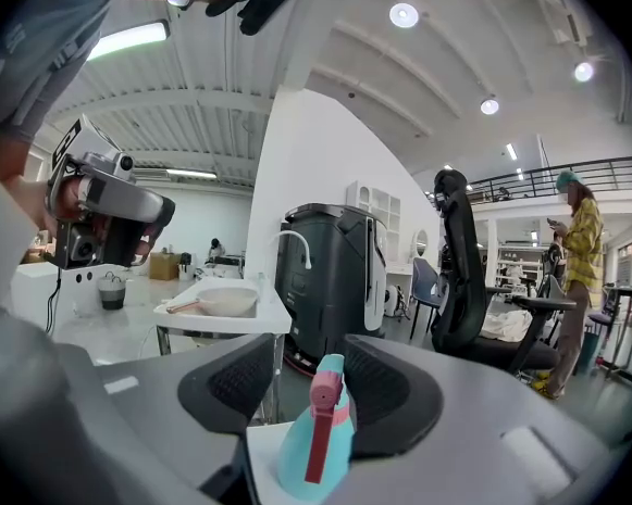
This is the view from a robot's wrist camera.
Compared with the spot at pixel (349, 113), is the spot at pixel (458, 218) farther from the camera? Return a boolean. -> false
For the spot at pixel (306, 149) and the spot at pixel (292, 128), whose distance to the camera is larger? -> The spot at pixel (306, 149) is the farther one.
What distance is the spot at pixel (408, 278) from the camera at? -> Maybe 2.32 m.
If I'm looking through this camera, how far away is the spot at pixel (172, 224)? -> About 3.68 m.
